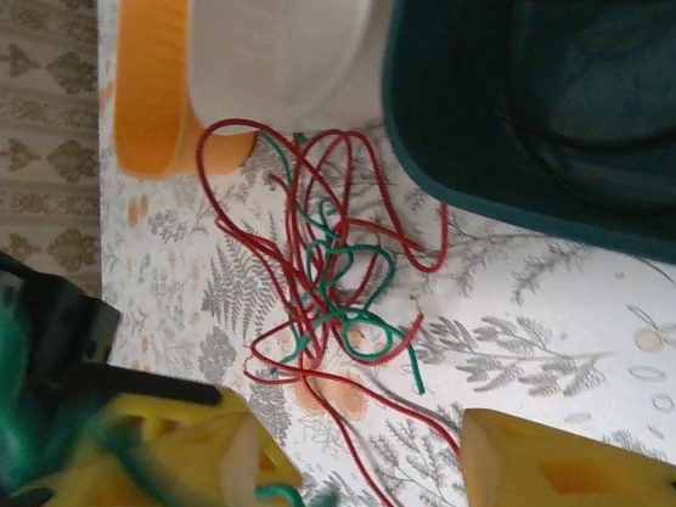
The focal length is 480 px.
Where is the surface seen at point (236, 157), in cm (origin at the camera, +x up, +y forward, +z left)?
(7.4, 37.0, 7.8)

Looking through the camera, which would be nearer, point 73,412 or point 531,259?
point 73,412

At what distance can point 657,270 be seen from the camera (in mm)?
168

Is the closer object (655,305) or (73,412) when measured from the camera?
(73,412)

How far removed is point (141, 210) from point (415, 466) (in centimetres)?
45.5

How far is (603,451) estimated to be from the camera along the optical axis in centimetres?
6.9

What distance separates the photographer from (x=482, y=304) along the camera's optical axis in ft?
0.735

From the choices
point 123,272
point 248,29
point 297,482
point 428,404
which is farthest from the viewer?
point 123,272

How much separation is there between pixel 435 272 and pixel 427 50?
111mm

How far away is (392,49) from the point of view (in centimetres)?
17.4

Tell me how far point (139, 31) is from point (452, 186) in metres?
0.395

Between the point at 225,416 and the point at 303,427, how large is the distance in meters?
0.261

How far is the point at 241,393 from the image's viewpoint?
1.306 feet

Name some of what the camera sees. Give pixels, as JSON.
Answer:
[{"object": "blurred green cable", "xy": [144, 466]}]

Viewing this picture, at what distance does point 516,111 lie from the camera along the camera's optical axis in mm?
200

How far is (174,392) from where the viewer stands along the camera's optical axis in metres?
0.127

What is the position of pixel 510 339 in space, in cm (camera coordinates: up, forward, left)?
(-3.9, 21.3, -7.8)

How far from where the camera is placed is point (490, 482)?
2.58 inches
